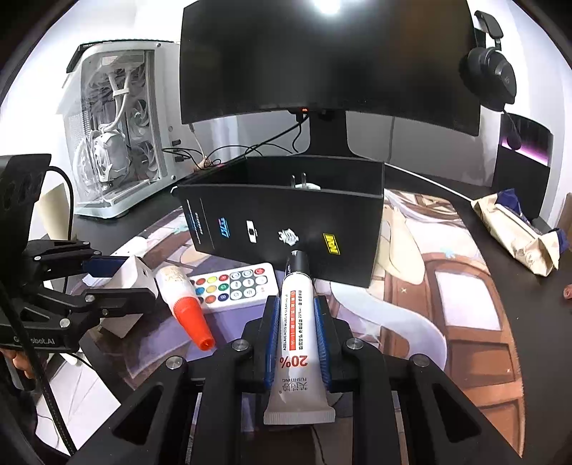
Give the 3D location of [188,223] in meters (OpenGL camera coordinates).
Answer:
(-0.104, 0.025, -0.193)

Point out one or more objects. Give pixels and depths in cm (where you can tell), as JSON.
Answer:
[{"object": "white cream tube", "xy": [297, 332], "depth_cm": 9.7}, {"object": "curved monitor", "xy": [321, 61], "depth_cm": 25.9}, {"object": "crumpled paper bag", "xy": [518, 236]}, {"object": "white PC case", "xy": [114, 132]}]

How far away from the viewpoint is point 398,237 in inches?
8.46

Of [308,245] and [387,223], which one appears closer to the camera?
[308,245]

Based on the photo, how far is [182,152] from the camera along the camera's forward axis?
1.495 feet

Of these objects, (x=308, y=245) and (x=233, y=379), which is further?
(x=308, y=245)

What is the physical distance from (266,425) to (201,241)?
17.0cm

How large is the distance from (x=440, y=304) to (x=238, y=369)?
146 millimetres

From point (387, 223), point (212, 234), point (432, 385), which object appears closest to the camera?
point (432, 385)

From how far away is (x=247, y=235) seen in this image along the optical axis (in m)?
0.173

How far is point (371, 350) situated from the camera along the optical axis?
74 mm

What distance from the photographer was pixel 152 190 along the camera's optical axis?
0.411m

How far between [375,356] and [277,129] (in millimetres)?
615

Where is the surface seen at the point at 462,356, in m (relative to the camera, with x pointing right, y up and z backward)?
(0.106, -0.068, -0.097)

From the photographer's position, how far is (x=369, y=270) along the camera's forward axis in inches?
5.84

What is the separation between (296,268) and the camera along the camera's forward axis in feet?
0.449

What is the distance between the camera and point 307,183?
0.249 meters

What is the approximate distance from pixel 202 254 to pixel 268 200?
106 millimetres
